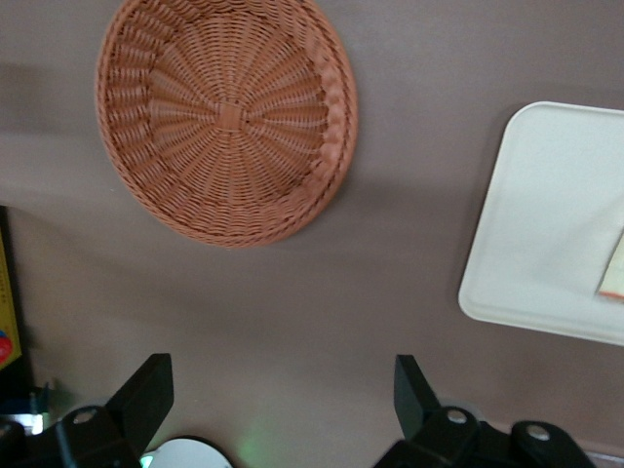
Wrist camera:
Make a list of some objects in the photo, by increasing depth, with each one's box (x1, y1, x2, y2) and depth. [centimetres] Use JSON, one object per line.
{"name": "white plastic tray", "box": [459, 102, 624, 345], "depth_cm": 43.9}
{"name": "brown wicker basket", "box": [97, 0, 357, 247], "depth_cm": 44.3}

